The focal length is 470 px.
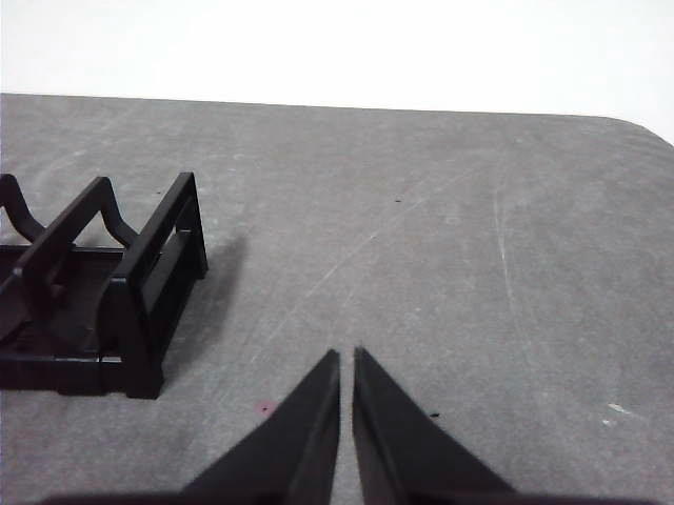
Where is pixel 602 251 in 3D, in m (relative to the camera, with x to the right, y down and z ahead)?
(0.214, 0.001, 0.397)

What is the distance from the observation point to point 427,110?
2.305 feet

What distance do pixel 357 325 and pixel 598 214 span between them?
28.6 cm

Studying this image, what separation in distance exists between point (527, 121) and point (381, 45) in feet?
0.766

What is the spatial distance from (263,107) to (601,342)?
535 mm

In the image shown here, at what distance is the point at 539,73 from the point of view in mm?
674

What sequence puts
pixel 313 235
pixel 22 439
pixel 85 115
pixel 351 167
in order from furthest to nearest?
pixel 85 115 > pixel 351 167 > pixel 313 235 > pixel 22 439

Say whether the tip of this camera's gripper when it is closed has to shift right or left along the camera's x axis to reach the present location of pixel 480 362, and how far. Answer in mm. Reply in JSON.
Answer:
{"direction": "right", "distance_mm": 80}

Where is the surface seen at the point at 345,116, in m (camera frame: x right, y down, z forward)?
(0.001, -0.189, 0.663)

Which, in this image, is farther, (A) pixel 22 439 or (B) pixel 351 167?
(B) pixel 351 167

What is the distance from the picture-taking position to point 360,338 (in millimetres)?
298

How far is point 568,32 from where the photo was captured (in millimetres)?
644

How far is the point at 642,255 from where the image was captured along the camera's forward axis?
0.395 meters

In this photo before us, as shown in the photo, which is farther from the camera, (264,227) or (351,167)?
(351,167)

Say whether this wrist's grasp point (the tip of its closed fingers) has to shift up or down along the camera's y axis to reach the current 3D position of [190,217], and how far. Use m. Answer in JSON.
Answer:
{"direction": "up", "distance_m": 0.052}

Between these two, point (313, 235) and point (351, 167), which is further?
point (351, 167)

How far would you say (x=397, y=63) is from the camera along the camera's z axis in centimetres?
66.5

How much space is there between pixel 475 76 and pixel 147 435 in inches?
24.56

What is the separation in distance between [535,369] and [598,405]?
36mm

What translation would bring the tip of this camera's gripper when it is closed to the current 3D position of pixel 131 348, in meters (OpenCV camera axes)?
(-0.107, 0.019, 0.112)

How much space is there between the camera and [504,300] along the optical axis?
1.104ft

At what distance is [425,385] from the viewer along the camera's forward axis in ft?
0.883

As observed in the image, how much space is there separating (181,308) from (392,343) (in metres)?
0.137

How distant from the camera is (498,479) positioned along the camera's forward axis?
0.068m

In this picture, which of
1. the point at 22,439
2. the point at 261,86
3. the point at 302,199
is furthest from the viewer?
the point at 261,86

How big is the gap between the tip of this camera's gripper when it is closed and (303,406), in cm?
3.4

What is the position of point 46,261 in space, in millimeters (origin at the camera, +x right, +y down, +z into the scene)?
(-147, 5, 236)
